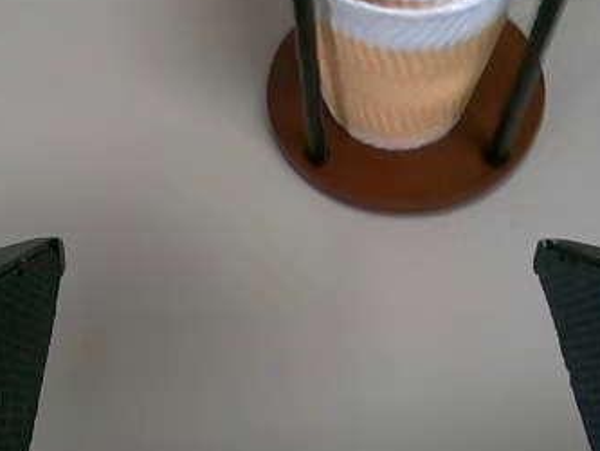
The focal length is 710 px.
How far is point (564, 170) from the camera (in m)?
0.261
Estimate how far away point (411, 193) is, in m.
0.249
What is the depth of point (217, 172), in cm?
28.2
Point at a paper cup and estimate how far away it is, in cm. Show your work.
Position in the image: (404, 69)
Opposite edges: (320, 64), (487, 62)
Size in the image = √((487 − 320)² + (64 − 62)²) = 167 px
Real size ≈ 5.2 cm
Distance = focal length × real size / size in the image = 710 × 5.2 / 167 = 22.1 cm
